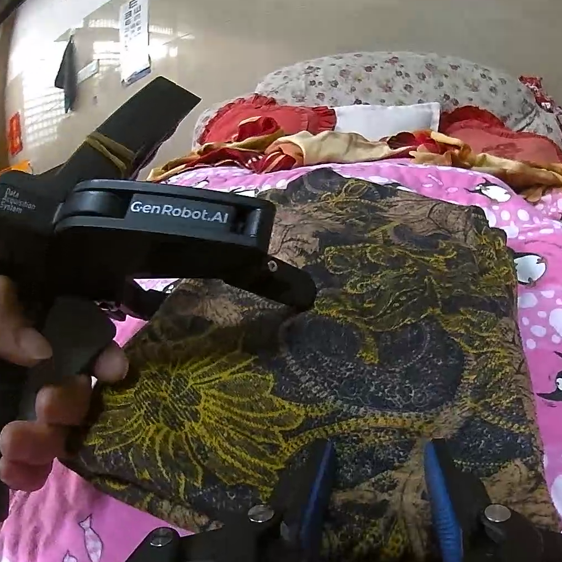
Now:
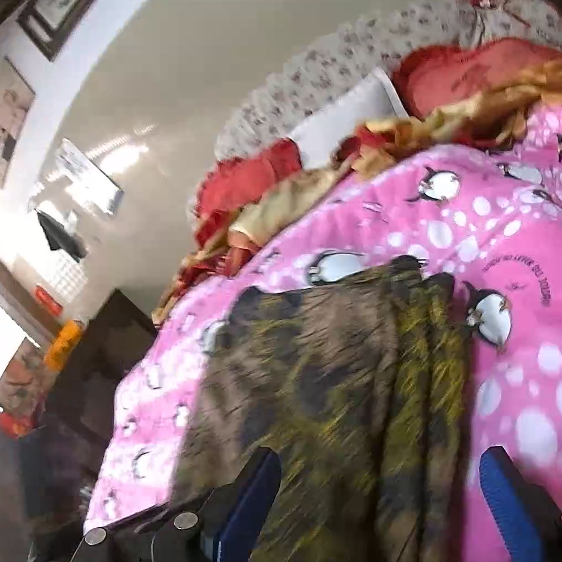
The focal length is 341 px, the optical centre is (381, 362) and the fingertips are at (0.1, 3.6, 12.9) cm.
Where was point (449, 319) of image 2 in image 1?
[506, 251]
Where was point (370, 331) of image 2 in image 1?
[457, 231]
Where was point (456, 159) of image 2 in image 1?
[506, 185]
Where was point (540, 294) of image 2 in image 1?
out of view
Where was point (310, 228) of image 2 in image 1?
[376, 168]
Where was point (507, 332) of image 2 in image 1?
[540, 274]
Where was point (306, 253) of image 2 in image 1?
[378, 177]
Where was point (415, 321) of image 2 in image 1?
[487, 241]
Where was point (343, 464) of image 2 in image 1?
[450, 280]
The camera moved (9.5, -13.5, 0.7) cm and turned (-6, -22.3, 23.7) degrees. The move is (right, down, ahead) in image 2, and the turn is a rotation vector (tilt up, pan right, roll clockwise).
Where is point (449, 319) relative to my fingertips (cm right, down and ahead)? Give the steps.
In image 1: (506, 251)
Lens distortion: too large to triangulate
Depth ~ 17.7 cm
Right of the camera = (x - centre x) * depth / focal length = (449 - 381) * 17.7 / 341 = 3.5 cm
Down from the camera = (y - centre y) * depth / focal length = (319 - 362) * 17.7 / 341 = -2.2 cm
Offset = (right, down, depth) - fingertips = (3.5, -2.2, 17.7) - (0.1, 3.6, 12.9) = (3.4, -5.8, 4.8) cm
Would closing now pinch that exact spot? no
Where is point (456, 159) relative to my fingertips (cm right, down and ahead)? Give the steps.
In image 1: (506, 185)
Lens distortion: too large to triangulate
Depth ~ 25.1 cm
Right of the camera ~ 6.4 cm
Down from the camera ~ -17.6 cm
Offset = (right, down, depth) - fingertips = (6.4, -17.6, 25.1) - (0.1, 3.6, 12.9) = (6.3, -21.2, 12.2) cm
Would closing now pinch that exact spot? no
